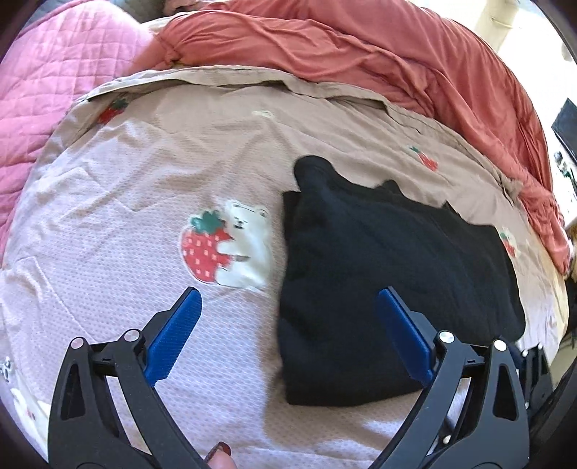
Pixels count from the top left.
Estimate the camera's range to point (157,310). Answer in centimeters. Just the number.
15
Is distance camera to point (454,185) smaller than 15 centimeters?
no
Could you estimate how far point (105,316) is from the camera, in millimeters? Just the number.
128
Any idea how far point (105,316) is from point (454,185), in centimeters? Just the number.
56
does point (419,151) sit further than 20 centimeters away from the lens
yes
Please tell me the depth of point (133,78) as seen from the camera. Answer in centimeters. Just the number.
23
